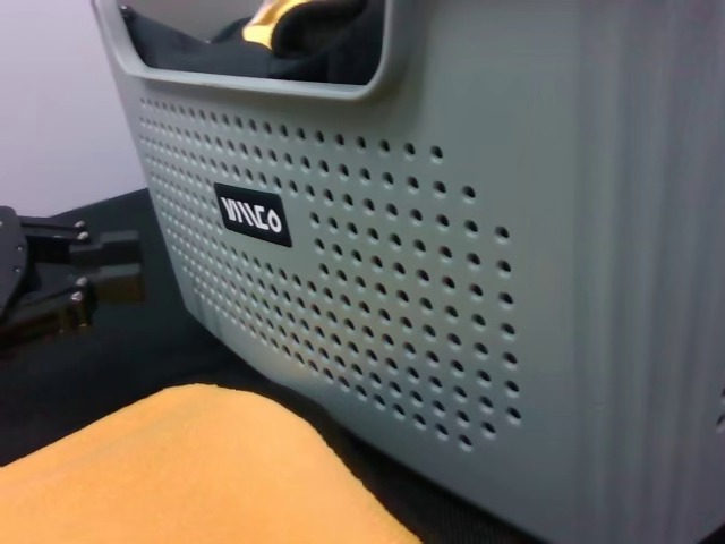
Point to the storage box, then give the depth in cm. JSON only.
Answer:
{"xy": [453, 227], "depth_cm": 20.1}

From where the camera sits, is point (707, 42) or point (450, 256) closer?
point (707, 42)

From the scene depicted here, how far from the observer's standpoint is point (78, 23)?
26.77 inches

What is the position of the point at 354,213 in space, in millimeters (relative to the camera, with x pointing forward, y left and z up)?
(234, 5, 21)

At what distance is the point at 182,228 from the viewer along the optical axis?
369mm

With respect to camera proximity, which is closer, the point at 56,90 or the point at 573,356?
the point at 573,356

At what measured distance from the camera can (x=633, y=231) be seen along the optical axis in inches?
6.60

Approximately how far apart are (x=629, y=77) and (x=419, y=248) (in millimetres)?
84

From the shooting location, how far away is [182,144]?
0.320 metres

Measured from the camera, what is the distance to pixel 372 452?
0.298 meters

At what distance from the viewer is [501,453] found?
0.751ft

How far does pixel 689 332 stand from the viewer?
17.8 centimetres

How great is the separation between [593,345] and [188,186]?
21.9 centimetres

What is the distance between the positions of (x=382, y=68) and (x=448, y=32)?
22 millimetres

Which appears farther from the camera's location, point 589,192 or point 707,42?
point 589,192

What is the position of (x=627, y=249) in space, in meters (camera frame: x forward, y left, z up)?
(0.170, -0.063, 0.006)

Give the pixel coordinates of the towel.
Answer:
[171, 477]

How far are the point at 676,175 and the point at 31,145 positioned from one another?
0.669 meters

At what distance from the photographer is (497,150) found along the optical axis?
0.587 feet
